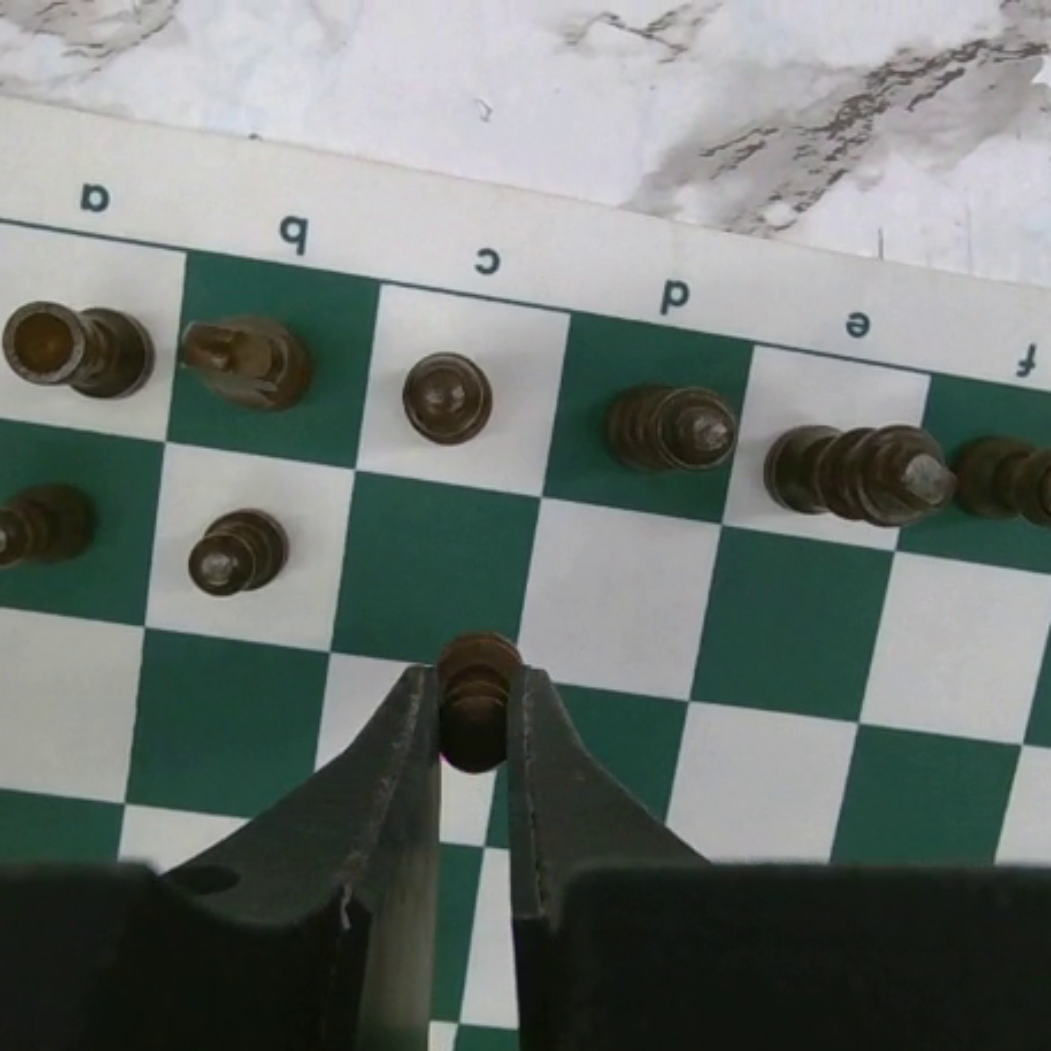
- Grasp planning: width of the dark brown pawn at (67, 346)?
- 13 millimeters.
- Tell me the distance from the camera to the board at (960, 688).
a. 210 millimeters
b. 59 millimeters
c. 137 millimeters
d. 90 millimeters
- a
- How far is the dark brown pawn at (67, 346) from where the picture was taken?
a. 163 millimeters
b. 90 millimeters
- a
